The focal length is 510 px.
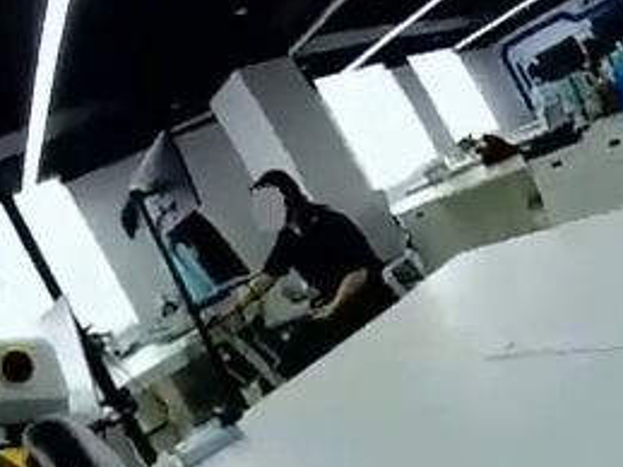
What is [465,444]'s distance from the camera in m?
0.479

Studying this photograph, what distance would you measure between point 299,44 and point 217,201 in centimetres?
185.7

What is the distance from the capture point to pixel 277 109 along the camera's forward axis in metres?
4.808

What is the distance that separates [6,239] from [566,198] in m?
4.551

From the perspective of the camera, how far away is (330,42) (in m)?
5.542

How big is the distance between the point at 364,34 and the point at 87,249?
12.996 feet

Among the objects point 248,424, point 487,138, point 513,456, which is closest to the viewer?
point 513,456

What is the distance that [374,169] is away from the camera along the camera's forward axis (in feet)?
18.397

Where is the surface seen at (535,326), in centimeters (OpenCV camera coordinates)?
(33.0, 11.2, 68.1)

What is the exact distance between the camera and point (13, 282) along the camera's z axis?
404.6cm

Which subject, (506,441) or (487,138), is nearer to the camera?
(506,441)

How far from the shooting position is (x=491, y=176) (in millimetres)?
3116

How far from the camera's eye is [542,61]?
5297 mm

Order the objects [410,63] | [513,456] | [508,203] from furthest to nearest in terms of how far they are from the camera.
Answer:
[410,63]
[508,203]
[513,456]

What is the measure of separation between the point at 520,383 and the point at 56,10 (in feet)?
8.454

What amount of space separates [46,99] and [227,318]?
6.446 ft

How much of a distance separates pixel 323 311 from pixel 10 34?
250.3 centimetres

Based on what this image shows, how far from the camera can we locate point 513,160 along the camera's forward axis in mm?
3414

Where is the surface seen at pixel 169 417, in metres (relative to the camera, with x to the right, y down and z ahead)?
(-0.948, 1.256, 3.215)

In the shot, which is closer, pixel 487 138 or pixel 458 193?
pixel 458 193

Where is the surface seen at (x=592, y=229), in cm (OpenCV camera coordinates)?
(60.7, -4.1, 97.0)

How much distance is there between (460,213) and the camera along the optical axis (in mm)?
3314

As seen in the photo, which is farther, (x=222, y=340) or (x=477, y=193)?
(x=477, y=193)
